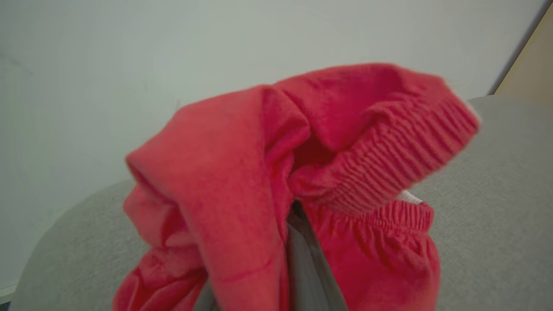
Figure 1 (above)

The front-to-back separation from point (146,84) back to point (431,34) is 13.8 centimetres.
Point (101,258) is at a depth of 13.0 centimetres.
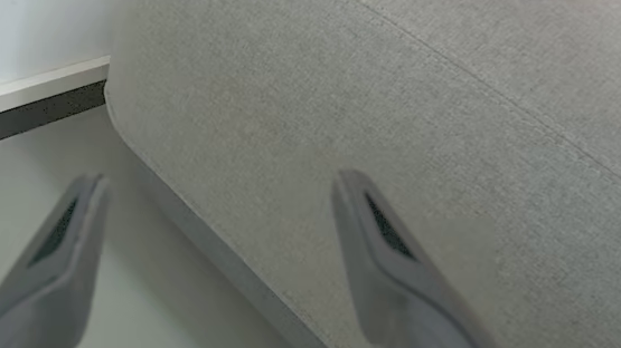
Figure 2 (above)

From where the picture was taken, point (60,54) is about 56.4 centimetres away.
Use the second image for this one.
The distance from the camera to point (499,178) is 31.7 centimetres.
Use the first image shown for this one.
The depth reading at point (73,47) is 20.7 centimetres.
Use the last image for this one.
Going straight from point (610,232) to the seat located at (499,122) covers 7.6 centimetres.
